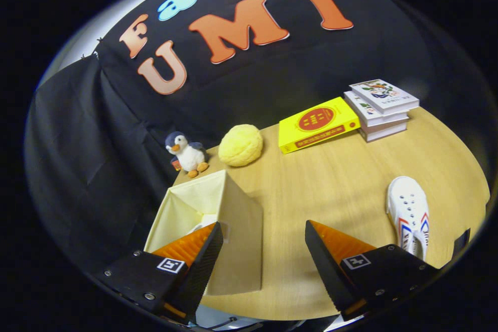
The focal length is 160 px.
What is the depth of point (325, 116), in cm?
48.6
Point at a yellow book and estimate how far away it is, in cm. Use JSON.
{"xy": [319, 123], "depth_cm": 47.6}
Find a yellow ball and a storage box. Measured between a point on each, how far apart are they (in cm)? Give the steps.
Yellow ball: at (241, 144), depth ~ 51.4 cm
Storage box: at (236, 221), depth ~ 26.0 cm
Difference across the image ~ 17.3 cm
Depth difference = 51.4 - 26.0 = 25.4 cm
Straight-line distance = sqrt(difference across the image**2 + depth difference**2) = sqrt(17.3**2 + 25.4**2) = 30.7 cm
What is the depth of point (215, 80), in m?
0.651
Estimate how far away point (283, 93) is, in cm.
66.6
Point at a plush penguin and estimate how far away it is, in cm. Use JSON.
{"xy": [185, 153], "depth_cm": 63.1}
